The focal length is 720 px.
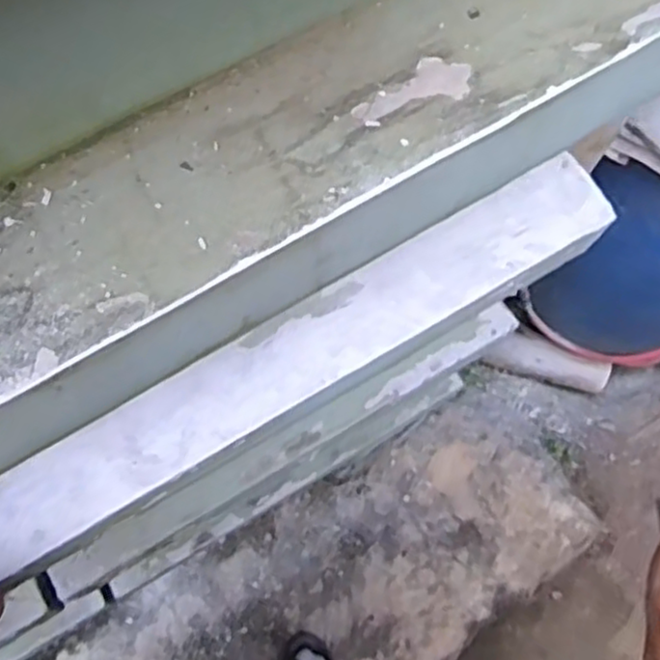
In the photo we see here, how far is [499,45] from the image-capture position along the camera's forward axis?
1.038 feet

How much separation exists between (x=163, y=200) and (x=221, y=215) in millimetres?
26

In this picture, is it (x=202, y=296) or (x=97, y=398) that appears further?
(x=97, y=398)

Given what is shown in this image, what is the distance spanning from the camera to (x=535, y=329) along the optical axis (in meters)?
1.653

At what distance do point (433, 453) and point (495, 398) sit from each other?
207mm

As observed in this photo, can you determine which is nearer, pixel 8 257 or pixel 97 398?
pixel 8 257

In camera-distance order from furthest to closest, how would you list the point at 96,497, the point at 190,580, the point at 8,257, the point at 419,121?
1. the point at 190,580
2. the point at 96,497
3. the point at 419,121
4. the point at 8,257

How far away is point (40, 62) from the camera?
243 mm

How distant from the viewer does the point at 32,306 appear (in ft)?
0.880

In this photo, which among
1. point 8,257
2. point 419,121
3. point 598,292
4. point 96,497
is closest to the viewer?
point 8,257

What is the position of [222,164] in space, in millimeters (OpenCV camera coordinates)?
(-45, -69, 292)

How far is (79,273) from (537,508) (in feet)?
4.786

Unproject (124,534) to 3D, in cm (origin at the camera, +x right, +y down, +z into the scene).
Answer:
(-22.3, 22.0, 77.1)

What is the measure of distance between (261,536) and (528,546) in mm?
554

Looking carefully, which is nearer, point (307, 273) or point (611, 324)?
point (307, 273)

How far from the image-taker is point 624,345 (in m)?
1.512

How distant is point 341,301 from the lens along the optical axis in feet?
1.912

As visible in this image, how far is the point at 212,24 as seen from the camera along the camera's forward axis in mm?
278

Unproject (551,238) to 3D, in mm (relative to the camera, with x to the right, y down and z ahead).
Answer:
(180, -76, 606)

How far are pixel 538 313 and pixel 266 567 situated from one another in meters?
0.778

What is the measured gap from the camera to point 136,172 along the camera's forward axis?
0.289 metres

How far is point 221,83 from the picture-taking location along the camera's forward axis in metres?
0.306

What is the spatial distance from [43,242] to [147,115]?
7.1 cm
